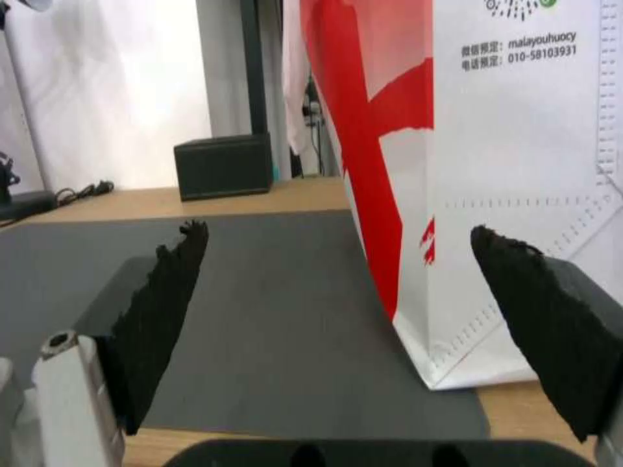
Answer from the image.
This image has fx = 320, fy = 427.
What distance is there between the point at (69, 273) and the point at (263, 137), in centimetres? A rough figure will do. Around 41 cm, point to point.
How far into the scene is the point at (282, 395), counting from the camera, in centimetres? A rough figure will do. It's 23 cm away.
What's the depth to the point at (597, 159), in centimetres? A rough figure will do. It's about 17 cm away.
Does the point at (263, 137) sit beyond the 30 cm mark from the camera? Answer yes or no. yes
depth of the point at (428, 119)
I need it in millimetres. Estimated at 186 mm.
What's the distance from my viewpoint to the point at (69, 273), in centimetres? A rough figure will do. It's roughly 45 cm from the lens.
